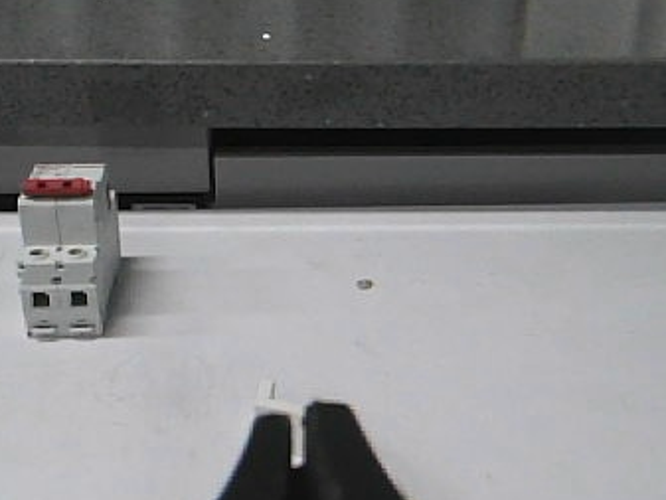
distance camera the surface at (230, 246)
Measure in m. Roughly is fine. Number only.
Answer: 0.55
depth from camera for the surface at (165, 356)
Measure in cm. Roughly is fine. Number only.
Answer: 45
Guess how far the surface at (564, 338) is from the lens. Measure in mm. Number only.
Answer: 475
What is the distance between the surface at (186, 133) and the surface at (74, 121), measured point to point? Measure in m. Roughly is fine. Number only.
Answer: 0.06
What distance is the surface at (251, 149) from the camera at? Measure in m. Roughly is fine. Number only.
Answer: 0.58
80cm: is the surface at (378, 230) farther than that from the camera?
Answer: No
